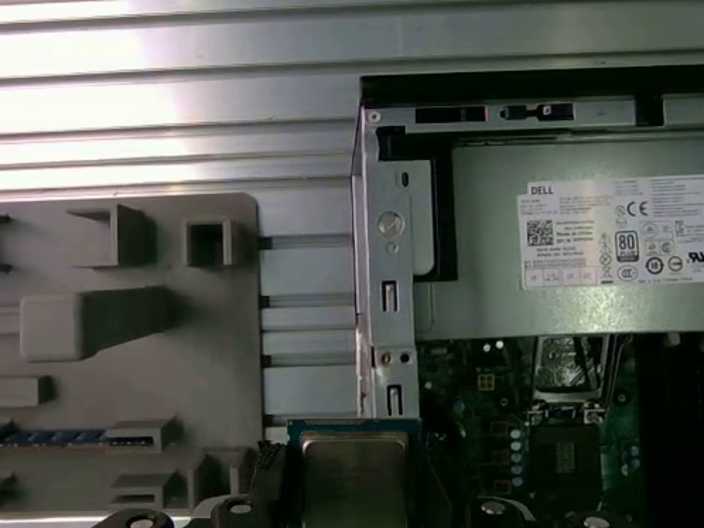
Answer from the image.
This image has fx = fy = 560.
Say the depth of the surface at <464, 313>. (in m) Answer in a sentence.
That's 0.223 m.
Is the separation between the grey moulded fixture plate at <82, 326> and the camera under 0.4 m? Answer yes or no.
Yes.
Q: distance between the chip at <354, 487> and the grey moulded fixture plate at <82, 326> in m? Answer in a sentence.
That's roughly 0.146 m.
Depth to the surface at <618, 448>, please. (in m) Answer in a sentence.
I'd say 0.364 m.
